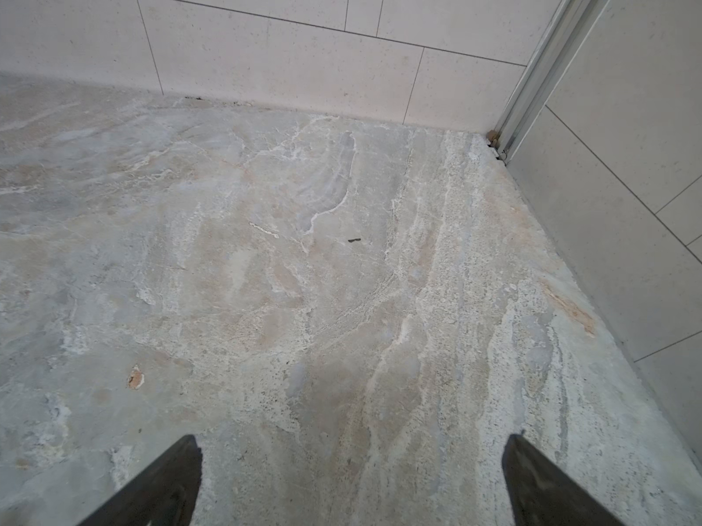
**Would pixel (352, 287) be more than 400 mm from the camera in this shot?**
No

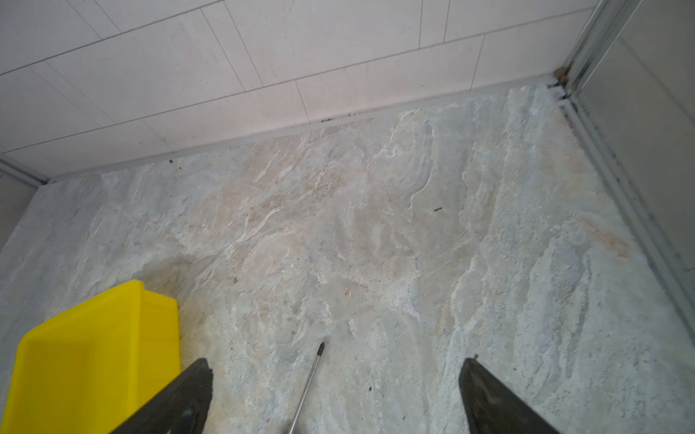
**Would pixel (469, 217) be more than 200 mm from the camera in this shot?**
Yes

